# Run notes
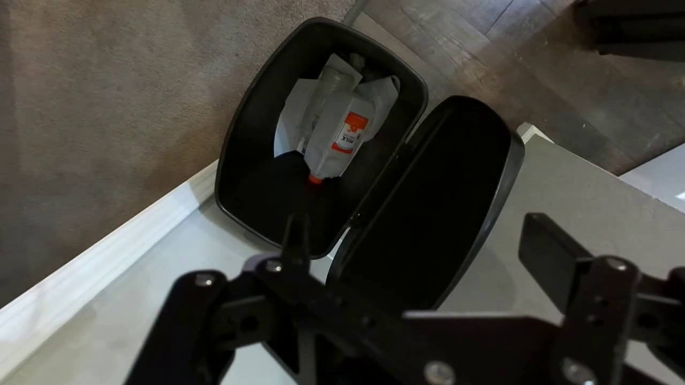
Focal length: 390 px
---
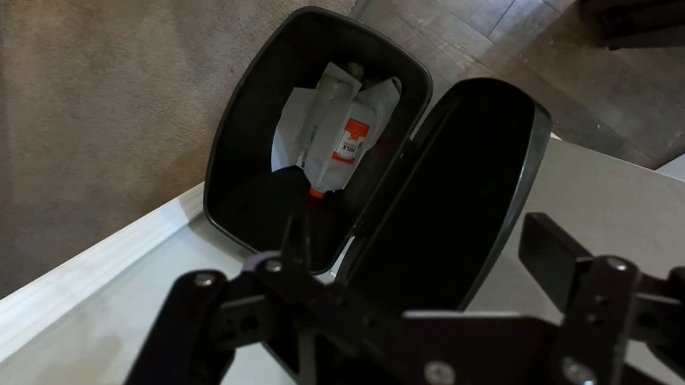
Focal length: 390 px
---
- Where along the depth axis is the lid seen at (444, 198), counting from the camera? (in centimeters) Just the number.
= 49.3
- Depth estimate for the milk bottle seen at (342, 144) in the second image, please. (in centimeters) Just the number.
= 90.5
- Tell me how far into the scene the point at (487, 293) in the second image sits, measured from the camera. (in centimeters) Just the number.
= 86.9
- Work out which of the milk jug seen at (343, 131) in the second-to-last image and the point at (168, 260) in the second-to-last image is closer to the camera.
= point at (168, 260) in the second-to-last image
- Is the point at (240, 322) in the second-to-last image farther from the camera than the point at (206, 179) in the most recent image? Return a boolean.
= false
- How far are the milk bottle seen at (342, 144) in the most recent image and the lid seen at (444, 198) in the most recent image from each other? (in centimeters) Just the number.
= 44.8
